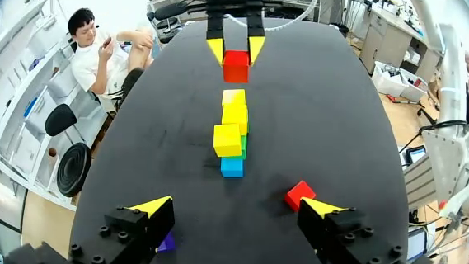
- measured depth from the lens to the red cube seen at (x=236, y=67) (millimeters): 193
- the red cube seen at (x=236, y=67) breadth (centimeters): 3
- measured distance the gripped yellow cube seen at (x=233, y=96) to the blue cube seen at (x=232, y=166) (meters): 0.10
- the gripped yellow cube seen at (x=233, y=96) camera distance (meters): 0.24
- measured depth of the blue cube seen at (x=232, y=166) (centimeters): 24
